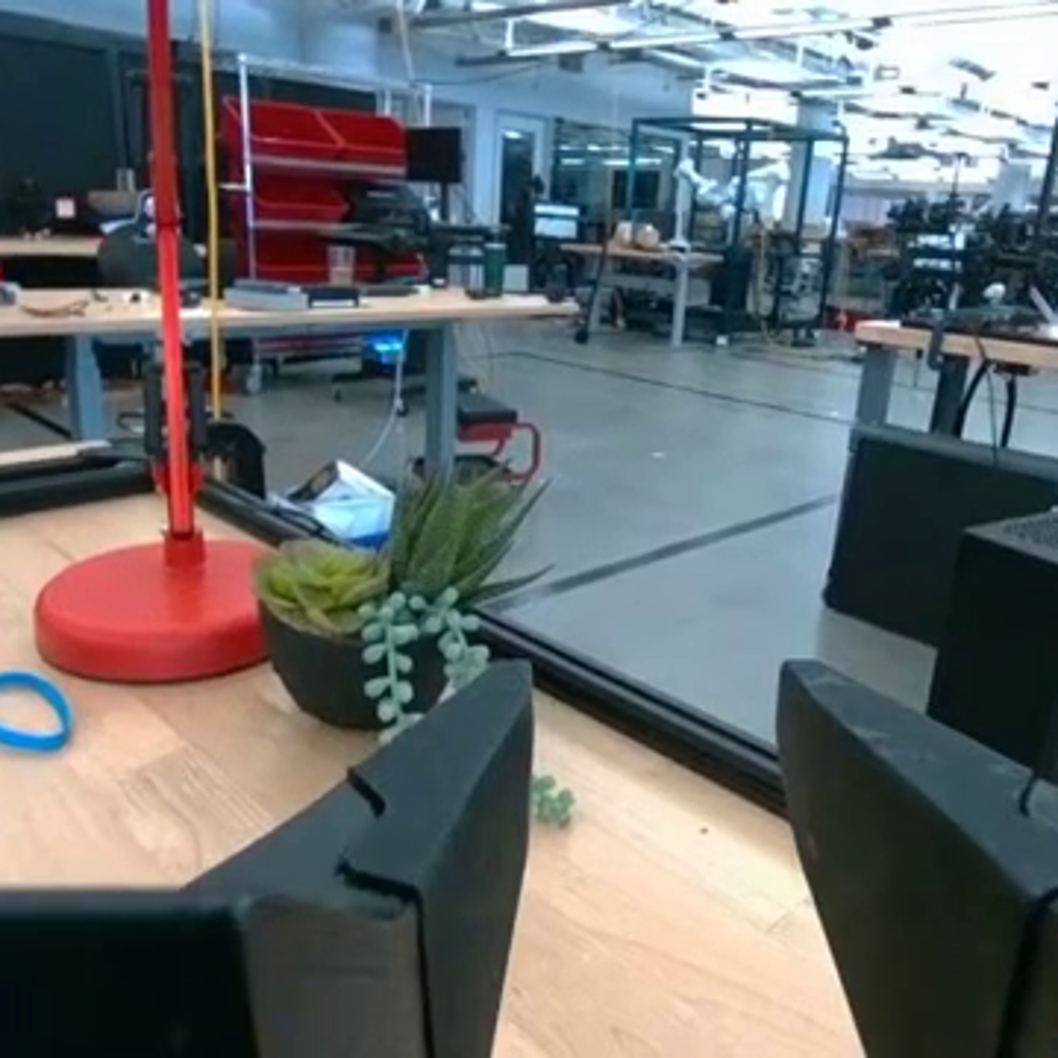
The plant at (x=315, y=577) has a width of 6 centimetres.
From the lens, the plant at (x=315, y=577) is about 43 centimetres away.
